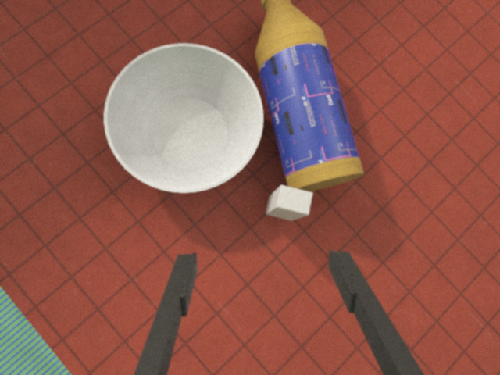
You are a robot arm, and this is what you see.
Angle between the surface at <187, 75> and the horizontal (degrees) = 55
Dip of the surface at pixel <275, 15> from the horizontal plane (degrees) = 42
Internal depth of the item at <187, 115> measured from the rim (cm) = 4.8
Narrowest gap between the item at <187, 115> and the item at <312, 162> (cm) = 1.2
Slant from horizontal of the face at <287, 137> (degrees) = 59
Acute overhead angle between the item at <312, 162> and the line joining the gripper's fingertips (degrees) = 78
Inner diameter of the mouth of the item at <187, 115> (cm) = 13.3
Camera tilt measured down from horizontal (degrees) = 79
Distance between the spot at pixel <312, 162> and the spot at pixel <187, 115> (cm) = 14.3
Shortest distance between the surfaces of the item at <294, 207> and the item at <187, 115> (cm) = 3.4
